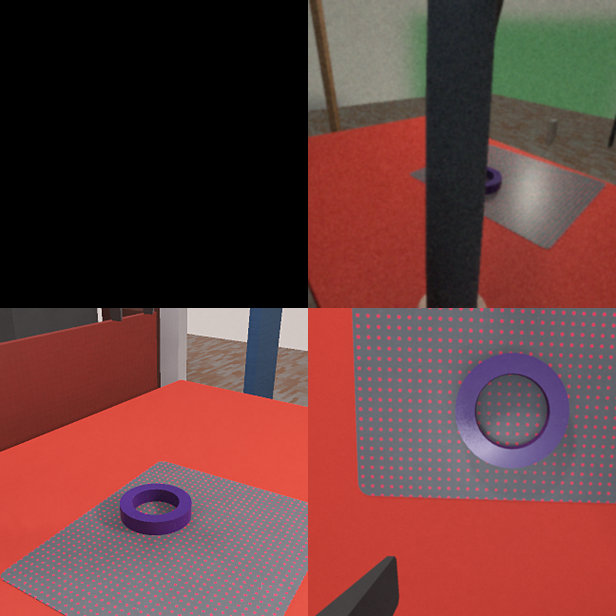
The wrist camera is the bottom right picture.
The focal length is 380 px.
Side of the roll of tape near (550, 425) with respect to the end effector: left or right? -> Right, I think.
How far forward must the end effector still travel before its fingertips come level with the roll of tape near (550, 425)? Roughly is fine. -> 11 in.
